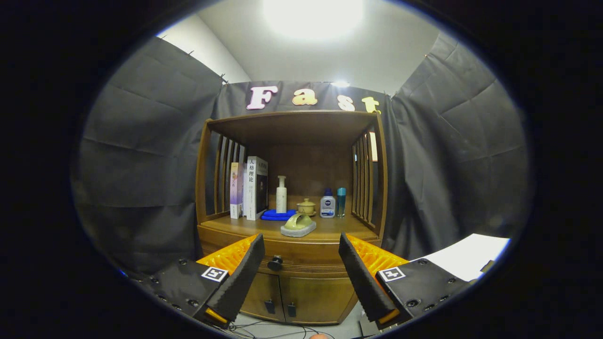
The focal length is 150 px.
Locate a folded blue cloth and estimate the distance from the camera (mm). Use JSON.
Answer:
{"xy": [276, 216], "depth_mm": 552}

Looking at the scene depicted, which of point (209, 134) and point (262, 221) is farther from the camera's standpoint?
point (262, 221)

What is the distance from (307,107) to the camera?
139.3 cm

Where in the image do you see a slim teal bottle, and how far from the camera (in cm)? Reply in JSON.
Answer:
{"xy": [341, 201], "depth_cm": 61.6}

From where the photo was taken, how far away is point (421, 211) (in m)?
0.782

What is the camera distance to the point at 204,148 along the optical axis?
41.2 centimetres

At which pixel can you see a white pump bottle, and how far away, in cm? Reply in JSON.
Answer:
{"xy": [281, 194], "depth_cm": 62.1}

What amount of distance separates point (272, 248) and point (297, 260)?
0.074 meters

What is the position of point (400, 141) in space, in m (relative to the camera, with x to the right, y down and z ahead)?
(0.847, -0.353, 1.165)

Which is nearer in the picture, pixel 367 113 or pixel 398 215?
pixel 367 113

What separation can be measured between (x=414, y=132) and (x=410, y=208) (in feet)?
2.387

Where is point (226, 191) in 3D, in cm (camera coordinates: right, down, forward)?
(-31.6, 7.2, 56.2)

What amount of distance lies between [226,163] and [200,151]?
0.171 m

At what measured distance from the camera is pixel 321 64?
210.4cm

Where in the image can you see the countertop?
[339, 230]

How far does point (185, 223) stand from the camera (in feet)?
2.336

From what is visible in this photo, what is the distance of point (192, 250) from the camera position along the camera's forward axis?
70.8 cm

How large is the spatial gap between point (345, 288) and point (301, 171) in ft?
1.927

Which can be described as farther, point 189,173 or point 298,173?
point 189,173

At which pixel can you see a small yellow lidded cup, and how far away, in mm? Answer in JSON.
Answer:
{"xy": [306, 206], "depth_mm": 613}

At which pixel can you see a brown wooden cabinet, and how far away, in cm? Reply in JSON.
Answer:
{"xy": [292, 245], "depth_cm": 35.4}

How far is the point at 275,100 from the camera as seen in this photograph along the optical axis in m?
1.423

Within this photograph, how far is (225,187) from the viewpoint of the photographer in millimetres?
558
